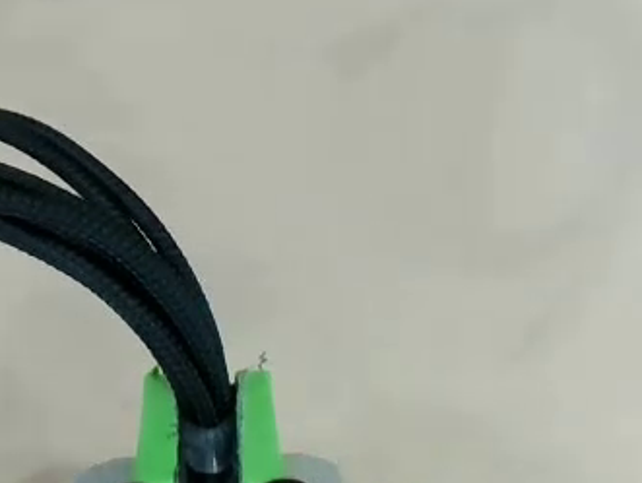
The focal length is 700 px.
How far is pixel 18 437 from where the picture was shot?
0.415 meters

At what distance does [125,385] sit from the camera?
15.71 inches

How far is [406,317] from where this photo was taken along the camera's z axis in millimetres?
378

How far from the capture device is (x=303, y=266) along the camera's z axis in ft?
1.228

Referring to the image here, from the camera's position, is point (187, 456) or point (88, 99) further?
point (88, 99)

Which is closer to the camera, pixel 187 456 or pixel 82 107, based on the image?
pixel 187 456

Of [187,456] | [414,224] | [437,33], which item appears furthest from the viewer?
[414,224]

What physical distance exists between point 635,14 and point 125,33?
0.268 m

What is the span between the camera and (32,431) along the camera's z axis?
1.355 ft

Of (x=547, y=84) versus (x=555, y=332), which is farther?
(x=555, y=332)

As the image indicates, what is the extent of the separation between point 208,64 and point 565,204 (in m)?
0.200

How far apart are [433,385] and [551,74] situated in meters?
0.178

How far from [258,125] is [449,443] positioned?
210 millimetres

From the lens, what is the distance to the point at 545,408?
0.387m

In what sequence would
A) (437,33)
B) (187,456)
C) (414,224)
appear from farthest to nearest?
(414,224)
(437,33)
(187,456)

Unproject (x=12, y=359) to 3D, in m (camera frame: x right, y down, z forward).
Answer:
(-0.188, 0.074, 0.400)

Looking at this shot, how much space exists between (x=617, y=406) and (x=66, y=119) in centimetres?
35.4

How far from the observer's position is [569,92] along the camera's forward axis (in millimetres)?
344

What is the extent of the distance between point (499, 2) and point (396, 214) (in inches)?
4.75

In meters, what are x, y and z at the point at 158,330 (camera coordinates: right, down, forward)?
(-0.030, 0.017, 0.128)

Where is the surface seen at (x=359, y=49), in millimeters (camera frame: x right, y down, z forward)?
(21, -96, 344)

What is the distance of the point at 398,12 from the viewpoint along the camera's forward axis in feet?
1.110

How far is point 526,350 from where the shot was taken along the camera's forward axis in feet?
1.242
